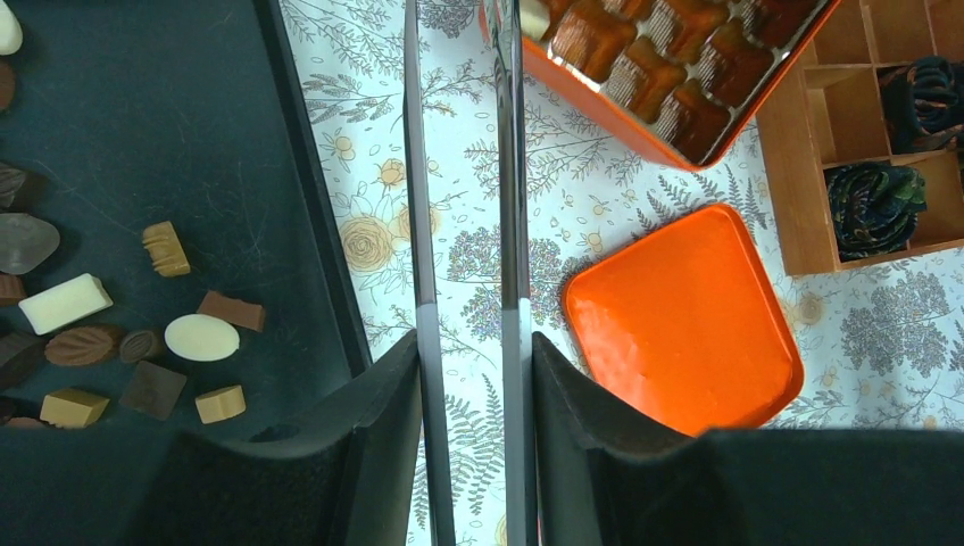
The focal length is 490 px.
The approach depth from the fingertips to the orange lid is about 6 inches.
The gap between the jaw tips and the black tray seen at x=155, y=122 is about 11 inches.
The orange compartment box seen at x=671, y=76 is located 11 inches from the end effector's fingertips.
